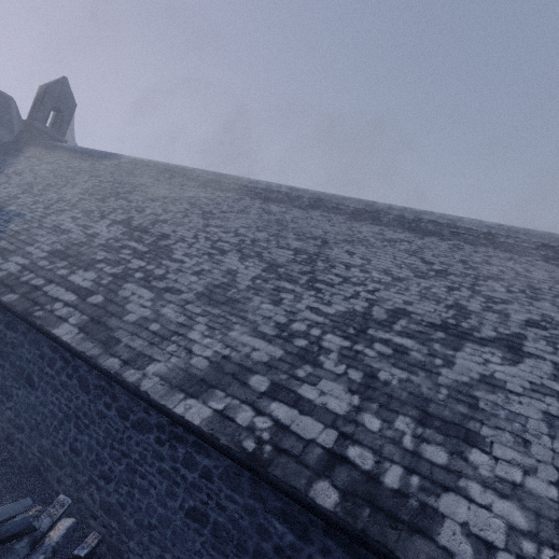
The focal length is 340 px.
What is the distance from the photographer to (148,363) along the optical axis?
19.6 ft

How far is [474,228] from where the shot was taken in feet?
31.5

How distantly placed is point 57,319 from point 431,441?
282 inches

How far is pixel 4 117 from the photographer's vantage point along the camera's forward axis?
25196mm

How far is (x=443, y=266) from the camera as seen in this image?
8141mm

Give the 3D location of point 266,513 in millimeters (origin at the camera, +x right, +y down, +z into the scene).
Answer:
(-160, 3003, 4265)

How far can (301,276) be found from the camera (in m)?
8.16

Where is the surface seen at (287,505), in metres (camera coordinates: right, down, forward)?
(0.10, 2.84, 4.16)

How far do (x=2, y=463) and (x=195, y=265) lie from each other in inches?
211

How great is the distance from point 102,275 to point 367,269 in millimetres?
6332

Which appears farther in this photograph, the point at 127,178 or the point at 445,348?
the point at 127,178

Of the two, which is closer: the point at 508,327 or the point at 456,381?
the point at 456,381

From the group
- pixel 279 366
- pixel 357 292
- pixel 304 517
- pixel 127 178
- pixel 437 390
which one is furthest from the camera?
pixel 127 178

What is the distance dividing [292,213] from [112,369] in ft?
24.8

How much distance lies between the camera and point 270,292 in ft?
25.0

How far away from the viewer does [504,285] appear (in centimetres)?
725

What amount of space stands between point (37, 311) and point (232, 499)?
5710 mm

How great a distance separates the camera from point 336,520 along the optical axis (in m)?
3.67

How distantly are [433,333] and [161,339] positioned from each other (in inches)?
197

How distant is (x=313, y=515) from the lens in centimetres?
382

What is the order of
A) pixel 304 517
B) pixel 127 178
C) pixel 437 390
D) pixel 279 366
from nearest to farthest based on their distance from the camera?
pixel 304 517, pixel 437 390, pixel 279 366, pixel 127 178

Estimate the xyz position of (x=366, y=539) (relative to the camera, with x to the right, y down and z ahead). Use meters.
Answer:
(0.94, 2.80, 3.48)

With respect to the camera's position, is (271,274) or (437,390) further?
(271,274)
